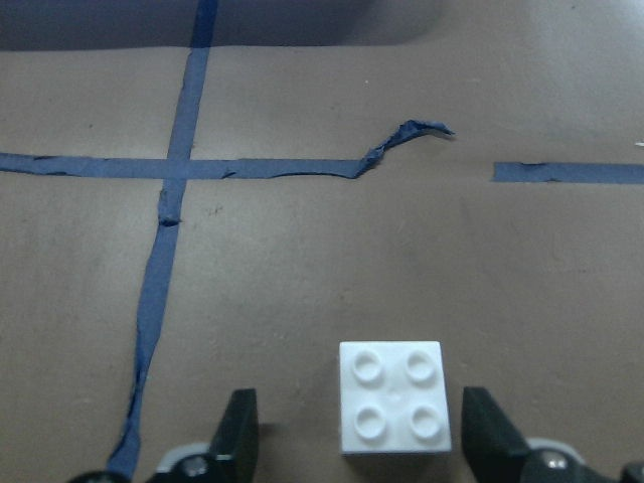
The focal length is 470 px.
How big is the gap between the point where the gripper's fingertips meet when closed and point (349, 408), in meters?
0.02

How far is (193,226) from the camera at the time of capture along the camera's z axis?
0.19 m

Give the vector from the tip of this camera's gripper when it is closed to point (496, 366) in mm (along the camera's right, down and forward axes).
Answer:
(48, -14, 3)

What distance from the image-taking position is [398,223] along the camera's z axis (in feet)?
0.62

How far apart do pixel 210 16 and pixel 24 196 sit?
0.13m

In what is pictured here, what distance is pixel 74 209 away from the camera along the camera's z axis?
0.19 meters

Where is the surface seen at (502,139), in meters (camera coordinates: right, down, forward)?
(0.079, -0.045, 0.207)

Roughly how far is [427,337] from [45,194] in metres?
0.17

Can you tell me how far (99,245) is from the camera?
0.18 metres

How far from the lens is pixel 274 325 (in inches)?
6.70

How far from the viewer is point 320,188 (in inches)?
7.72

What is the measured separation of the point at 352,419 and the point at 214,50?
0.608 ft

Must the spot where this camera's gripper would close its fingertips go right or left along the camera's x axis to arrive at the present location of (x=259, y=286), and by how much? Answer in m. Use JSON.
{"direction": "left", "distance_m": 0.036}

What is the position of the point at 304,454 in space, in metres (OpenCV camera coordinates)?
(-0.006, 0.069, 0.151)

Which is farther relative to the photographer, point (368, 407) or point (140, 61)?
point (140, 61)

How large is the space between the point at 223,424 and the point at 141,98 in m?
0.16

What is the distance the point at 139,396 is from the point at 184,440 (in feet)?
0.07

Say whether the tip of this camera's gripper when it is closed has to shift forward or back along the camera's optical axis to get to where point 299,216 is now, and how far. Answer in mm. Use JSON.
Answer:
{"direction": "forward", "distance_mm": 30}

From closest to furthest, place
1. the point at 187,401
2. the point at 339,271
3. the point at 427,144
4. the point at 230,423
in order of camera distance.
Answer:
the point at 230,423 < the point at 187,401 < the point at 339,271 < the point at 427,144

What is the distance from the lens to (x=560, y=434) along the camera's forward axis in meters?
0.15

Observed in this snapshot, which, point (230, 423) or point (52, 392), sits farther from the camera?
point (52, 392)

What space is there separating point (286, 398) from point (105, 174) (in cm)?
12.2

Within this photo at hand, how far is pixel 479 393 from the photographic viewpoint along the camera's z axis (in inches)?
5.70

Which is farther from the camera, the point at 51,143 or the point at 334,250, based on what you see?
the point at 51,143

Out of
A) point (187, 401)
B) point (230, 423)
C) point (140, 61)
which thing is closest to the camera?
point (230, 423)

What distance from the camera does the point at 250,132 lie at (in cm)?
20.9

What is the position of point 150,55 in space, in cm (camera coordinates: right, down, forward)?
(-8.6, -9.2, 23.0)
